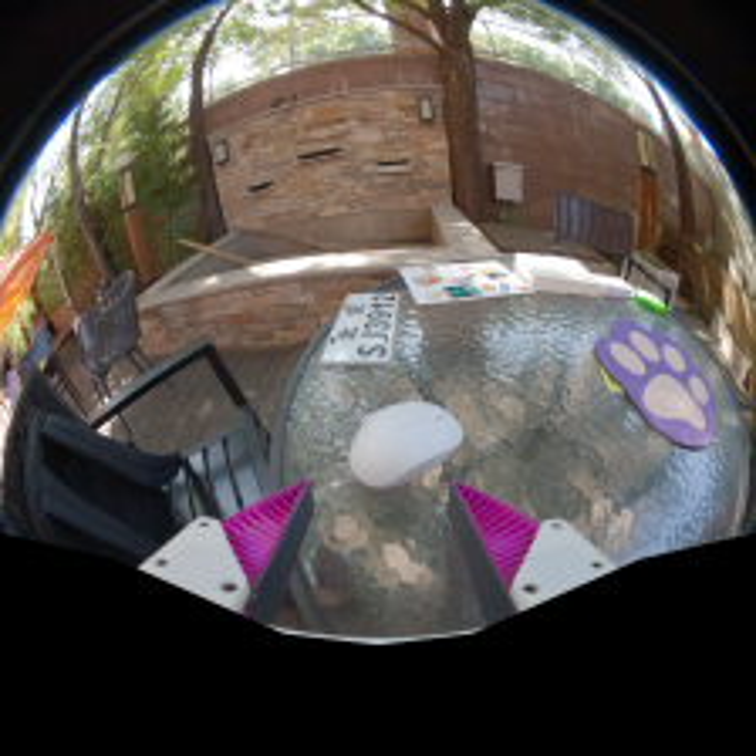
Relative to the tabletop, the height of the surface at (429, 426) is 0.03 meters.
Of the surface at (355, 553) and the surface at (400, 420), the surface at (400, 420) is higher.
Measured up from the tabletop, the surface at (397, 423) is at 0.03 meters.
